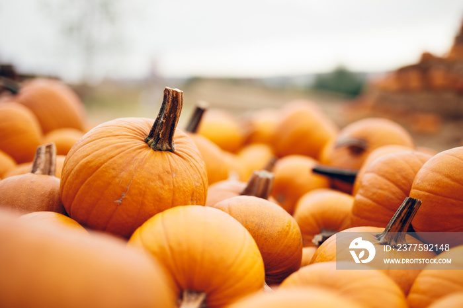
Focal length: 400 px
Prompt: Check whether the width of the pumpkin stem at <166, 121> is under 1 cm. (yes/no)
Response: No.

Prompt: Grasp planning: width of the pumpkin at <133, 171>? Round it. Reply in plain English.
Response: For the pumpkin at <133, 171>, the width is 20 cm.

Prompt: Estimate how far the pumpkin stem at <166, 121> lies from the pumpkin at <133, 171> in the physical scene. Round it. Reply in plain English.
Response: Straight-line distance, the pumpkin at <133, 171> to the pumpkin stem at <166, 121>: 9 cm.

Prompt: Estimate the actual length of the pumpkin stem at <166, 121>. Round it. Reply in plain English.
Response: The physical length of the pumpkin stem at <166, 121> comes to roughly 10 cm.

